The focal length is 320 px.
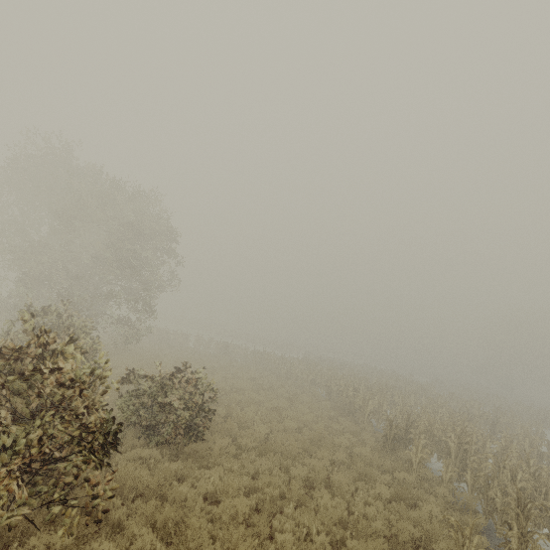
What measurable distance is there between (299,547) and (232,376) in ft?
53.2

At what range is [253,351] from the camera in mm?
31997

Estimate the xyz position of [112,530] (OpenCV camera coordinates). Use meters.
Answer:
(-3.13, 4.94, 6.22)

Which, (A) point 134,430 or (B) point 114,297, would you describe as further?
(B) point 114,297

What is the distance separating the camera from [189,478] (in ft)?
27.8

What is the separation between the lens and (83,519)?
18.4ft

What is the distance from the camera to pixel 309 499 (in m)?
8.22

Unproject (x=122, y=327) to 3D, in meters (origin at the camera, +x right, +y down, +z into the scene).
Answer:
(-10.50, 3.64, 22.20)

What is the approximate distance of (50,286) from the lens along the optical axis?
2222cm

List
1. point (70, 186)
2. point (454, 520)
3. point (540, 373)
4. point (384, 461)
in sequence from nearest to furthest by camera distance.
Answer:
point (454, 520)
point (384, 461)
point (70, 186)
point (540, 373)

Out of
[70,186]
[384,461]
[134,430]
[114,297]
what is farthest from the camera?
[70,186]

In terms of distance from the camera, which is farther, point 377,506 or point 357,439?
point 357,439

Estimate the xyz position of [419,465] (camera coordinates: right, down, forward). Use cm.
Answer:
(517, 681, 1126)

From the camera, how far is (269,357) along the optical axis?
3015cm

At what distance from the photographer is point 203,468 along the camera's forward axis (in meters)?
9.40

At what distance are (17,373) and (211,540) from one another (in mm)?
4619

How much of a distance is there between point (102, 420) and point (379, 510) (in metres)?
7.35

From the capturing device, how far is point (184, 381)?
10303mm

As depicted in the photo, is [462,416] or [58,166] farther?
[58,166]

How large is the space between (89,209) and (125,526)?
19803 millimetres

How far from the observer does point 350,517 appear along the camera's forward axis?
318 inches

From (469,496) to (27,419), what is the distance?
38.7 ft
